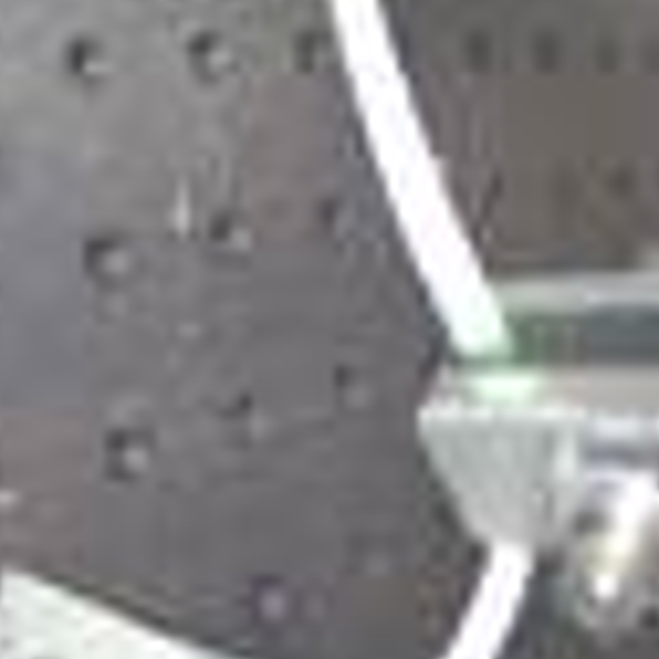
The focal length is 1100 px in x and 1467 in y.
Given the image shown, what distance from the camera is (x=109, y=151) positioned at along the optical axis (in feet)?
0.584

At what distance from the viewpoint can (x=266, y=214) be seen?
19.9cm

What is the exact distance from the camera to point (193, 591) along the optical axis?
185 mm

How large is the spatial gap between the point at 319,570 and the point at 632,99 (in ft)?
0.447

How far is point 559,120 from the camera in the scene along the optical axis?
0.845 feet

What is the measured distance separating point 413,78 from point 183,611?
96 mm

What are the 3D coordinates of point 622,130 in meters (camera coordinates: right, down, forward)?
(0.075, -0.038, 0.275)

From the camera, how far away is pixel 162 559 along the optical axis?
0.181 metres

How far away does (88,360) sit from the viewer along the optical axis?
0.174 metres

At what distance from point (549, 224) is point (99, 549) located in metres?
0.127

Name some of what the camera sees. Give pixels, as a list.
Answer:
- cable (381,109)

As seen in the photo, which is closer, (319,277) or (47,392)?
(47,392)

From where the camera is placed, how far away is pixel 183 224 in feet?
0.613

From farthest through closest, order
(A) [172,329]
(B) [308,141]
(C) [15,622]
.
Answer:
(B) [308,141] > (A) [172,329] > (C) [15,622]

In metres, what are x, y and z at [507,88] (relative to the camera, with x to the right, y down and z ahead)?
(0.040, -0.041, 0.245)

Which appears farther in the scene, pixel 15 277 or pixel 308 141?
pixel 308 141

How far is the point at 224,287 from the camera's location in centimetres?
19.2
